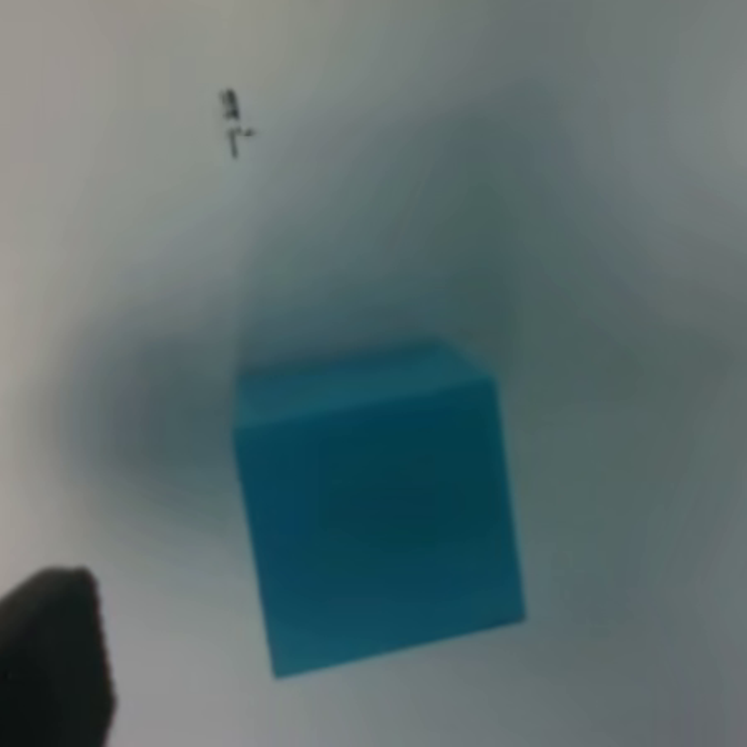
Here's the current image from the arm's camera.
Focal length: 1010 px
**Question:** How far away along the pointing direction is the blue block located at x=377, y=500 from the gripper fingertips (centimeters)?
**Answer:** 3.3 cm

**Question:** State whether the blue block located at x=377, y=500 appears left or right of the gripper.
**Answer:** left

